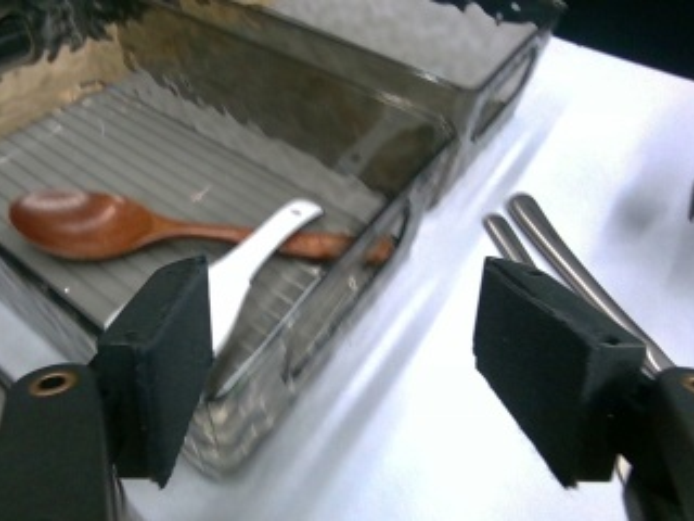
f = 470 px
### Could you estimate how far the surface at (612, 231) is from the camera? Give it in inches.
11.3 in

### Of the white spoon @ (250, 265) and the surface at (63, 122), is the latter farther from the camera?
yes

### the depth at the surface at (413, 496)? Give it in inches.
7.0 in

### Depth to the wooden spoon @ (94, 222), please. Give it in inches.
8.4 in

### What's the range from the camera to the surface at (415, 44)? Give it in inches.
14.5 in

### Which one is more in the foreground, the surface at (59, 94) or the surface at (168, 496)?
the surface at (168, 496)

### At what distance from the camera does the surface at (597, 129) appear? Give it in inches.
13.9 in

